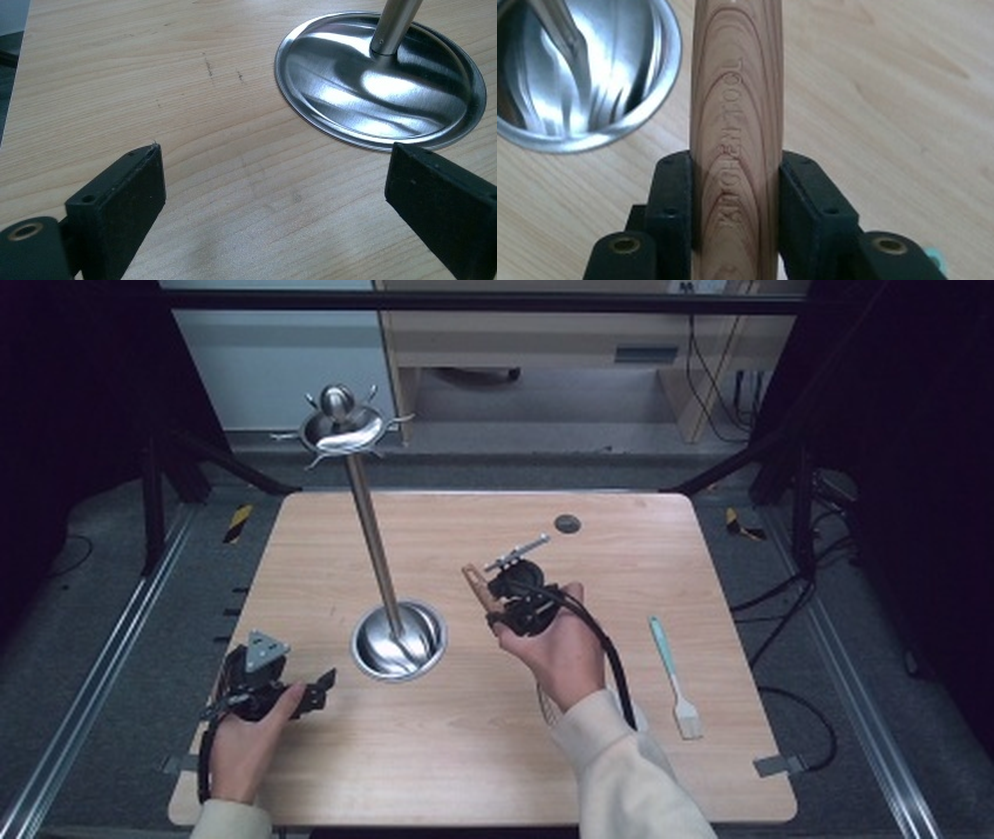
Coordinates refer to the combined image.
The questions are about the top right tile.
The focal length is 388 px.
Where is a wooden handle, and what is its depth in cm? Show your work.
Pixel: (736, 79)
Edge pixels: (692, 156), (781, 156)
Apparent size = 781 - 692 = 89 px
True size: about 2.2 cm
Distance = focal length * true size / apparent size = 388 * 2.2 / 89 = 9.6 cm
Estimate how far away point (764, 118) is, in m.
0.09
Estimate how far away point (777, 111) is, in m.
0.09
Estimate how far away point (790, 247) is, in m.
0.09
